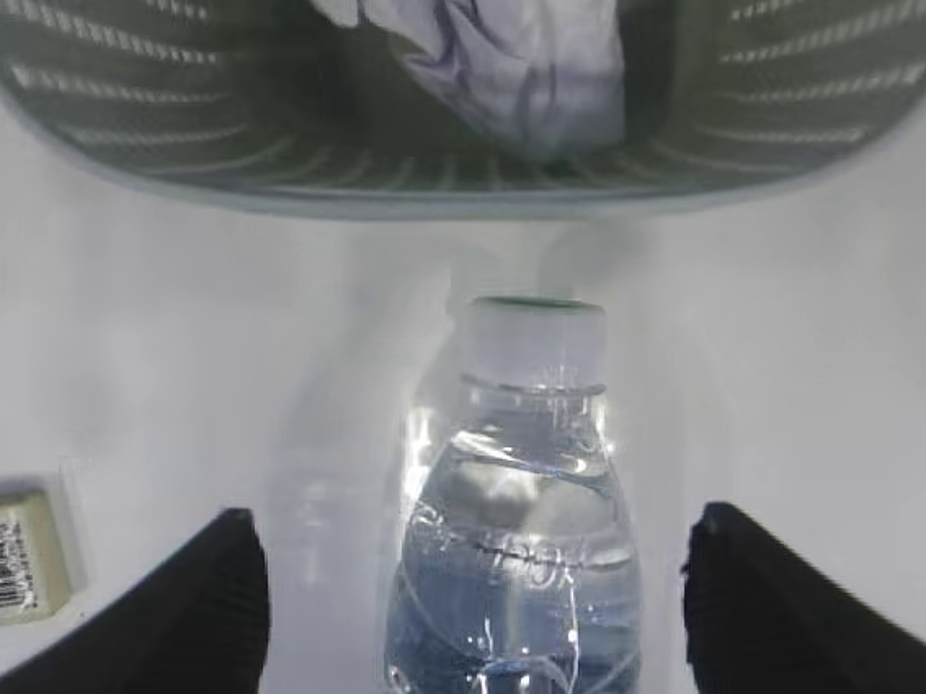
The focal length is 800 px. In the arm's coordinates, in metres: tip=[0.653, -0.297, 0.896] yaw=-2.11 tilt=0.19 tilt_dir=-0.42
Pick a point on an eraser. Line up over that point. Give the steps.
Eraser: pixel (12, 557)
Where the gripper would land: (473, 412)
Error right in the image ≈ -0.118 m
Error up in the image ≈ -0.046 m
Image right, in the arm's axes = (cos(yaw), sin(yaw)) = (cos(-2.11), sin(-2.11)) = (-0.513, -0.858)
Image up, in the arm's axes = (-sin(yaw), cos(yaw)) = (0.858, -0.513)
Move = error right · image right + error up · image up = -0.118 · (-0.513, -0.858) + (-0.046) · (0.858, -0.513) = (0.021, 0.125) m
New position = tip + move = (0.653, -0.297) + (0.021, 0.125) = (0.674, -0.172) m
Length of the move = √(0.021² + 0.125²) = 0.127 m
Already lined up (within 0.02 m)? 0.127 ≥ 0.02, so no
